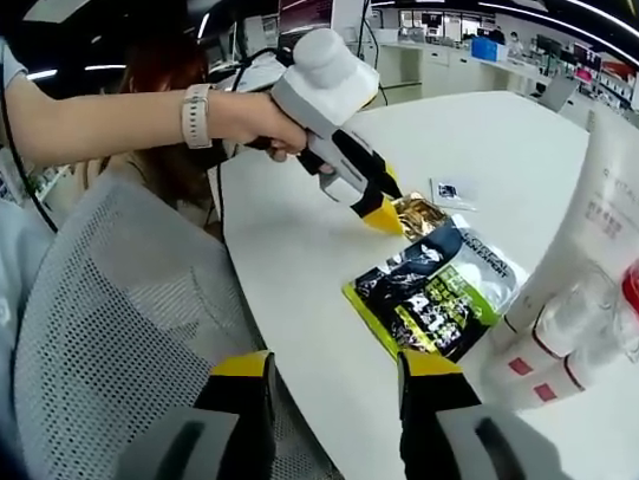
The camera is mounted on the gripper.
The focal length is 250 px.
I'd like to know which is nearer the camera: the watch @ [196, 117] or the gold sachet @ [418, 212]. Answer: The watch, it seems.
Please tell me the depth of the pouch @ [435, 290] as seen from the camera. Answer: Approximately 7.8 inches.
Is the surface at [325, 181] or is the surface at [452, 212] the farther one from the camera? Answer: It's the surface at [452, 212].
Is the surface at [542, 201] or the surface at [506, 89] the nearer one? Answer: Should be the surface at [542, 201].
How far back from the lens is the surface at [312, 335]? Answer: The camera is 7.7 inches from the surface at [312, 335].
At what distance from the camera does the surface at [393, 247] appear? Answer: Roughly 9.5 inches from the viewpoint.
Say the depth of the surface at [426, 316]. Answer: I'd say 7.2 inches.
Let me check the distance from the watch @ [196, 117] to the pouch @ [435, 290]. Answer: ~9.8 inches
